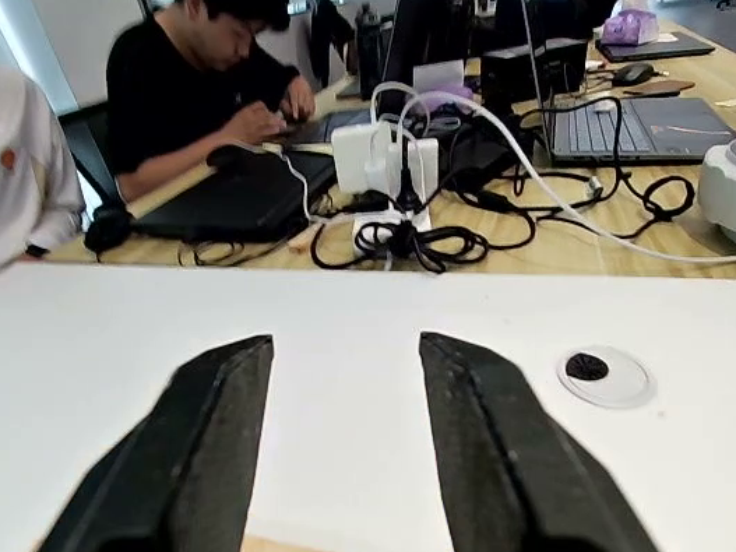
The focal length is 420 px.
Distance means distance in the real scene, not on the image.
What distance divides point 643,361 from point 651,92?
0.797 metres

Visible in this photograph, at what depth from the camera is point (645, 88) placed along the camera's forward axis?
91.8 centimetres

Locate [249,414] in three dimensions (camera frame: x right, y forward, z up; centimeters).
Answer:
(-2.3, 7.8, -2.6)

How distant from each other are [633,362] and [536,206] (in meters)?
0.282

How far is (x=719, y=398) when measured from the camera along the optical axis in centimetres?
26.5

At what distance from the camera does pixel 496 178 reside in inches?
24.72

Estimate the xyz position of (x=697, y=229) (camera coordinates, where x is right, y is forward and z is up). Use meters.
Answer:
(0.328, 0.449, 0.044)

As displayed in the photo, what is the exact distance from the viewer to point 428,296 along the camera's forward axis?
0.399 metres

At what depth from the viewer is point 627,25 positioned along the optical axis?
1.292 meters

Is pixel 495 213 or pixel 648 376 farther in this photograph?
pixel 495 213

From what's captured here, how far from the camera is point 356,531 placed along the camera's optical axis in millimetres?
218

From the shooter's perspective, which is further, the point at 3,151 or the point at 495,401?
the point at 3,151

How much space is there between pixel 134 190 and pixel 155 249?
44.0cm

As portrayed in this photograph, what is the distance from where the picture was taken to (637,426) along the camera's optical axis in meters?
0.255

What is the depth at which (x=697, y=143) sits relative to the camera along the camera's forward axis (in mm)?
615

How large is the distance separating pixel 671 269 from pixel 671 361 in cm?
13.8

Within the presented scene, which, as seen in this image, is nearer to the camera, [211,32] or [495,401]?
[495,401]

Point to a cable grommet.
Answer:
(604, 372)
